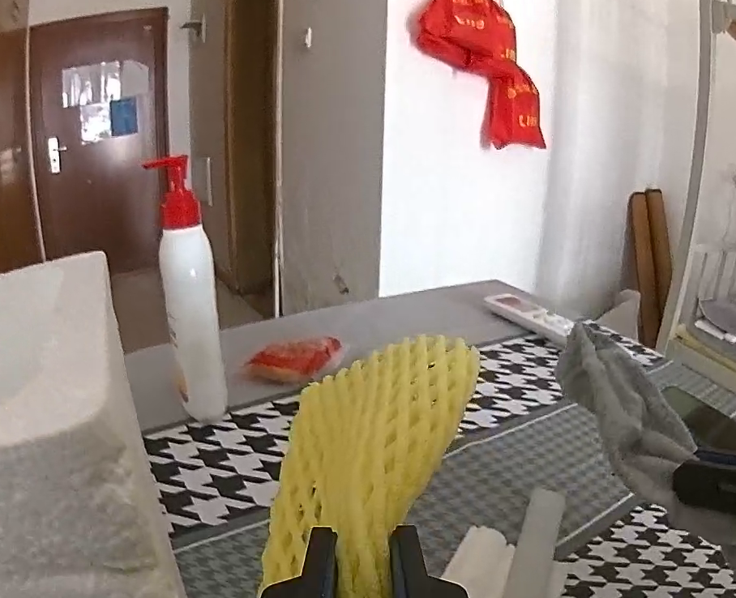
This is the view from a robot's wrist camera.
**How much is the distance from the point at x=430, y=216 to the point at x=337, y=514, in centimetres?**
About 149.8 cm.

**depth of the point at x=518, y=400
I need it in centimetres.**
It's 40.4 cm away.

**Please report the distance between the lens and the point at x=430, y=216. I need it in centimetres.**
The point at x=430, y=216 sits about 156.2 cm away.

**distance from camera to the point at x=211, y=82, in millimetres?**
It's 2819 mm away.

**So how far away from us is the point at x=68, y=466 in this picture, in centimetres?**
The camera is 8.4 cm from the point at x=68, y=466.

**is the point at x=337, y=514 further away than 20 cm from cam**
no

